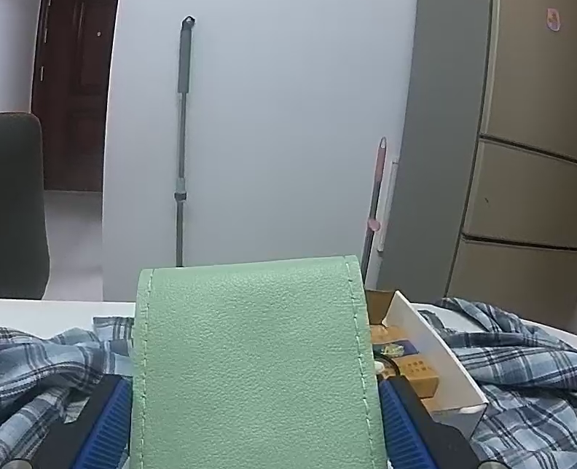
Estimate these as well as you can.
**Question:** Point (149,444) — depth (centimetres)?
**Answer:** Approximately 10.5 cm

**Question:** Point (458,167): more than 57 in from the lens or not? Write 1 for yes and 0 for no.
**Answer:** 0

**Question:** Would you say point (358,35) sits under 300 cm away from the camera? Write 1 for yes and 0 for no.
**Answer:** 1

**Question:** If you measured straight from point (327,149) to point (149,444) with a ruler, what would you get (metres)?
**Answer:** Approximately 1.393 m

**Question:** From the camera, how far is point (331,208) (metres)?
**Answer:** Approximately 1.510 m

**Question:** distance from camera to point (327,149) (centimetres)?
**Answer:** Approximately 144.7 cm

